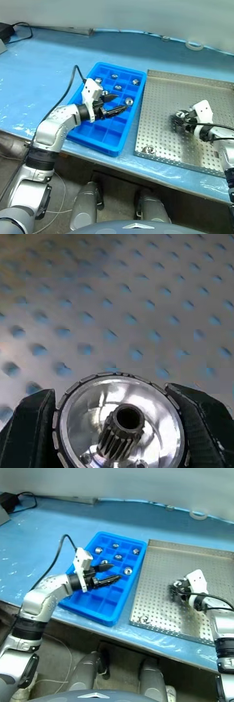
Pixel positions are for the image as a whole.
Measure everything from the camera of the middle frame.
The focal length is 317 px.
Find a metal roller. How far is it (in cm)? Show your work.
Position in the image: (119, 445)
Edge pixels: (62, 463), (180, 421)
Size in pixels = √((180 - 62)² + (463 - 421)²) = 125 px
Physical size ≈ 3.4 cm
Depth = focal length × physical size / size in pixels = 317 × 3.4 / 125 = 8.6 cm
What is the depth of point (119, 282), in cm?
16.6
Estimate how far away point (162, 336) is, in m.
0.146
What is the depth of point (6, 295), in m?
0.156
